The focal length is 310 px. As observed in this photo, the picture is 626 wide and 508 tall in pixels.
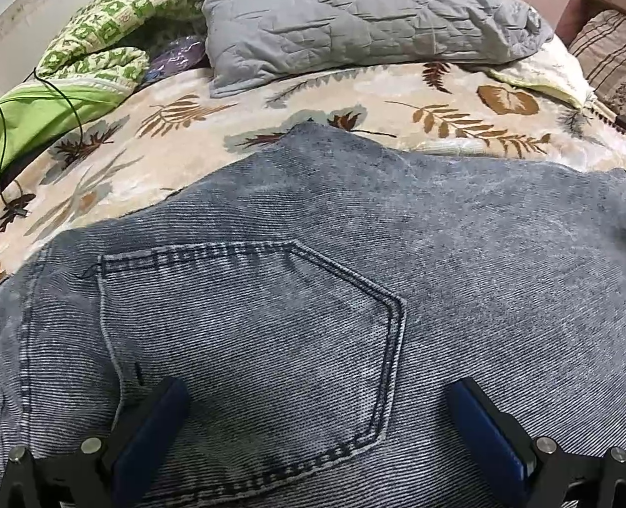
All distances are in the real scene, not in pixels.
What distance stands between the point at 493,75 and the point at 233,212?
56.6 cm

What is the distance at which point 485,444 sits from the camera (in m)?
0.067

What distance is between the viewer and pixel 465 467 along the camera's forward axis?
77 mm

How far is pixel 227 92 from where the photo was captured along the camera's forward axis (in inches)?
16.02

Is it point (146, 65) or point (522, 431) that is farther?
point (146, 65)

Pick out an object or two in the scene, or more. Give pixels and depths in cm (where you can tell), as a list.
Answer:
- bunched green patterned cover (83,62)
- leaf-print blanket (128,158): 29.9 cm
- stitched pocket (248,346): 11.6 cm

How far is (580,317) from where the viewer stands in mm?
108

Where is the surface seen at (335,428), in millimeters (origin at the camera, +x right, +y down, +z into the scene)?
(8, 59, 92)

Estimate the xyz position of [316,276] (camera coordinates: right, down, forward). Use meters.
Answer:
(0.001, 0.010, 0.137)

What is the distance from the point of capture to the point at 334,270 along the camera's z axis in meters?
0.139

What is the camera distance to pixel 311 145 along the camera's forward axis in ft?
0.577

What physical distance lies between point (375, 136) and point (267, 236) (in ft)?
0.556

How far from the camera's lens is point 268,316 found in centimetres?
12.6

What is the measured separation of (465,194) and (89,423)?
0.219 meters

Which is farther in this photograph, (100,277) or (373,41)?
(373,41)

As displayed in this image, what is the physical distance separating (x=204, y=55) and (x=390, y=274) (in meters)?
0.639

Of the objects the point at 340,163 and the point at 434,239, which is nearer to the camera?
the point at 434,239

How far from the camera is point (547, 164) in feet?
0.580
